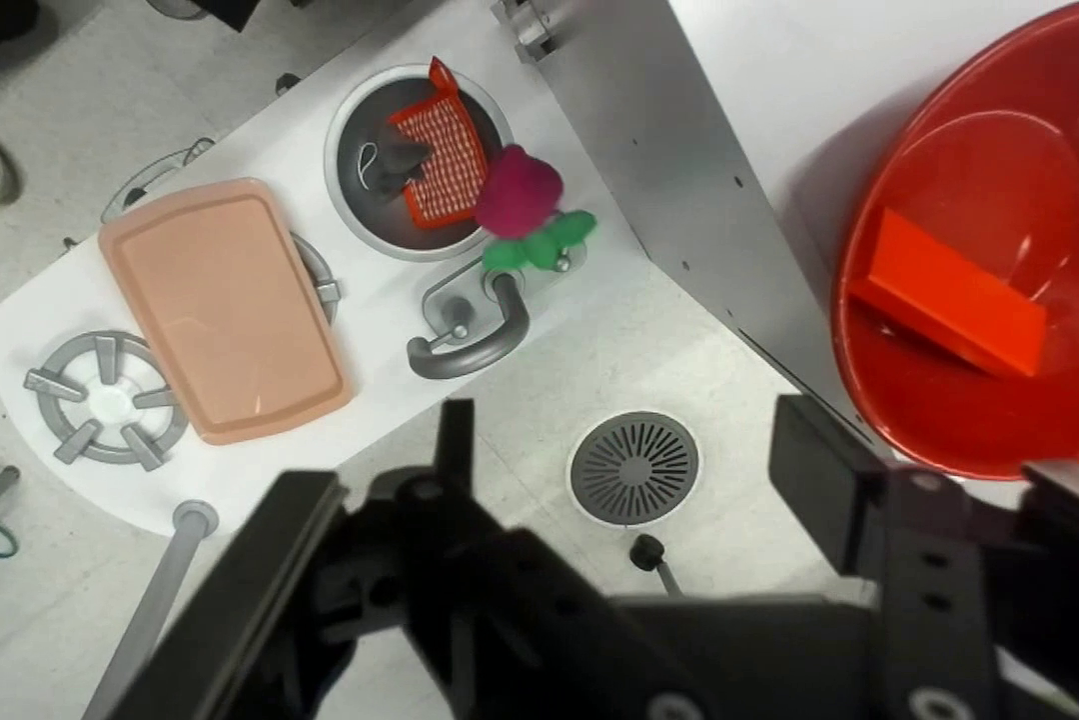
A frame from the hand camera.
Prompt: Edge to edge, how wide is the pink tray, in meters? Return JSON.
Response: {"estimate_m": 0.152}

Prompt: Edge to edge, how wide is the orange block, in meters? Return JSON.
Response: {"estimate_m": 0.033}

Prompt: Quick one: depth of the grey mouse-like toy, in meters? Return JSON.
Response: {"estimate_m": 0.645}

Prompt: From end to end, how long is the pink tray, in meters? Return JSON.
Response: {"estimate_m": 0.227}

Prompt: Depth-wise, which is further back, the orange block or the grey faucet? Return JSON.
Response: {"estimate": "grey faucet"}

